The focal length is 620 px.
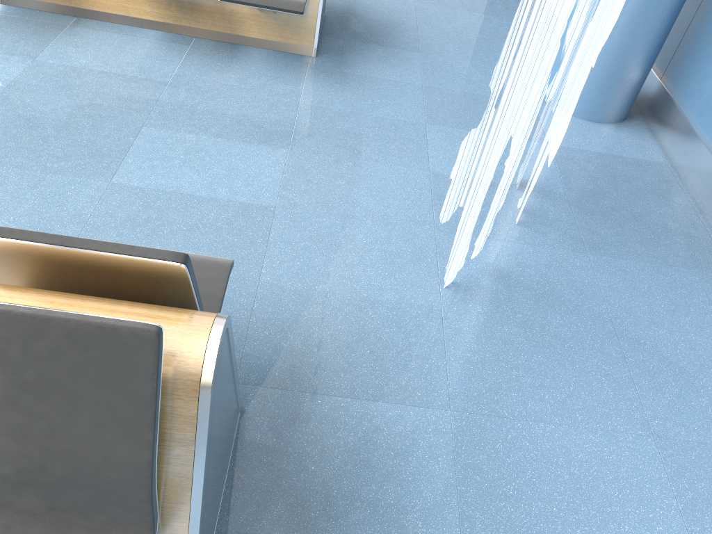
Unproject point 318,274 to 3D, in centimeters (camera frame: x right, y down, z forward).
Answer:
(-15, 3, 252)

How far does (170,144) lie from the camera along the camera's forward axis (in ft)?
9.92

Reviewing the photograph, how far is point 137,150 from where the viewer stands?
2943 millimetres

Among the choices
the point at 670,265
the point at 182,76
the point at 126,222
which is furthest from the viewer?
the point at 182,76

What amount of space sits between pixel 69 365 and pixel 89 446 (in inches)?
6.7

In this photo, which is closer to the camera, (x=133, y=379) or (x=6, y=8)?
(x=133, y=379)

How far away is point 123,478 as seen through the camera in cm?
116

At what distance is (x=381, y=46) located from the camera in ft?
14.0

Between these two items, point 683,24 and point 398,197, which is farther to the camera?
point 683,24

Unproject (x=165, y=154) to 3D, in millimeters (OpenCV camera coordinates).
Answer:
(-916, -542, 2959)

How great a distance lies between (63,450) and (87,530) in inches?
9.1

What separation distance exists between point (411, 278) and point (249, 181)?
3.01 ft

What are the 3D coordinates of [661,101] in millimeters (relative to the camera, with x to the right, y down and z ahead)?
(1940, -1048, 3914)

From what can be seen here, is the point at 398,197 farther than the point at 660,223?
No

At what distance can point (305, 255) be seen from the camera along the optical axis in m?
2.59

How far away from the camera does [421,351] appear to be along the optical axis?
2.30 m

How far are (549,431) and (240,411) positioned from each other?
1.05 metres

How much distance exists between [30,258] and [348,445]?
44.4 inches

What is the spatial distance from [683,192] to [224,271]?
110 inches

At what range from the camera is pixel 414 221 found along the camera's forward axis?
2.88 metres

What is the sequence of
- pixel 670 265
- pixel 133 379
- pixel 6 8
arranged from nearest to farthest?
pixel 133 379 → pixel 670 265 → pixel 6 8

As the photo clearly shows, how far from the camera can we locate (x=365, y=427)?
2025 millimetres

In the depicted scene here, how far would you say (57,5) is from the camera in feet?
12.6
